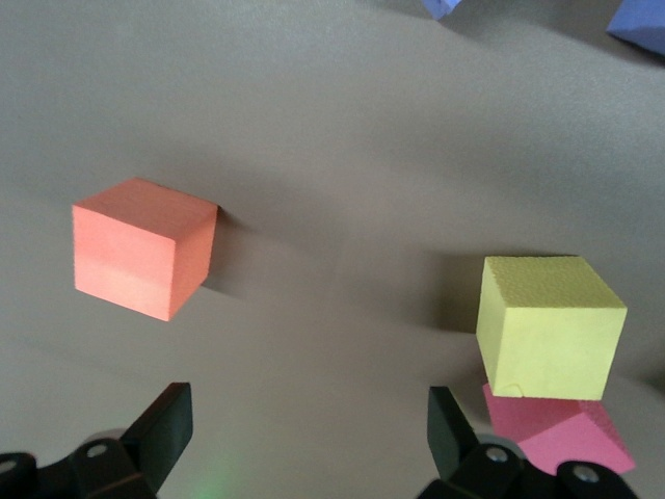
Question: Pushing the orange block near (143, 234) in a straight line until it touches the yellow block near (551, 317): which way does the orange block near (143, 234) travel in the camera's view, right or left?
Answer: right

Question: On a mirror-reversed display of this view, which side of the orange block near (143, 234) would the yellow block near (551, 317) show up on, right or left?
Answer: left

Question: Of left or right, which half of the picture contains the red matte foam cube near (555, 430)?
Answer: right

